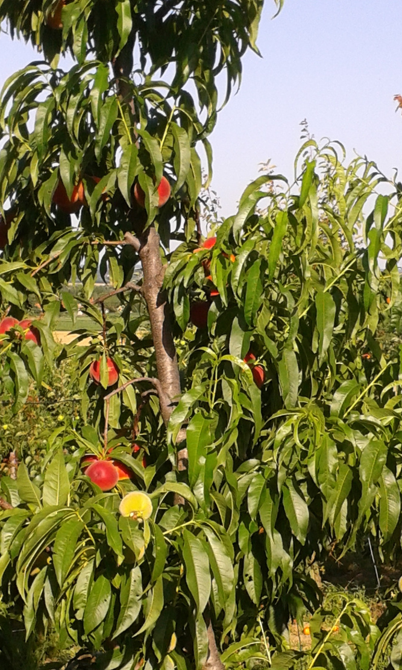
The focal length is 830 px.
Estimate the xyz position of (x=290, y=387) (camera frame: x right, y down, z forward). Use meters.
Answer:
(0.15, 0.09, 1.45)

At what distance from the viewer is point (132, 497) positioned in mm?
1324

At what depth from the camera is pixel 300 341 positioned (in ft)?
5.08

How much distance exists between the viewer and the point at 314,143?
1533mm

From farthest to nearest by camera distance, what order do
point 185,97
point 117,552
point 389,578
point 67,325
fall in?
point 389,578 > point 67,325 > point 185,97 > point 117,552

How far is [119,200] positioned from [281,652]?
3.38 feet

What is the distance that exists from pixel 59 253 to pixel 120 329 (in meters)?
0.38

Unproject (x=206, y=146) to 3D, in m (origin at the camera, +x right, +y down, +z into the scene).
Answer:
(0.01, -0.42, 1.88)

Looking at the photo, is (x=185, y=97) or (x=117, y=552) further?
(x=185, y=97)

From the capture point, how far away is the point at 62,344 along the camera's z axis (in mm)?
1952

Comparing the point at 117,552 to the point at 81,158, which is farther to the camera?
the point at 81,158

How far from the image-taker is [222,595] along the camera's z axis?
1.28 m

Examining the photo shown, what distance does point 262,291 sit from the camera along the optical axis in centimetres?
142

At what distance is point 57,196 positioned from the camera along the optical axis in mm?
1763

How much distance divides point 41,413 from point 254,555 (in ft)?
14.9

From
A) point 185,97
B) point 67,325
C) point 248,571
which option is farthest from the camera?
point 67,325

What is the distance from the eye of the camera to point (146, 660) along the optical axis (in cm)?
144

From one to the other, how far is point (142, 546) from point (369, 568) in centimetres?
512

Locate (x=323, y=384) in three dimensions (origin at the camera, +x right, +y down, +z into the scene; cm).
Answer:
(26, 10, 175)

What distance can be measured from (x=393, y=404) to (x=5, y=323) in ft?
2.41

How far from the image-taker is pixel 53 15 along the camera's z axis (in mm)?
1738

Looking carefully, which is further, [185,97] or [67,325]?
[67,325]

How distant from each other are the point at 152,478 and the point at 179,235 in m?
0.57
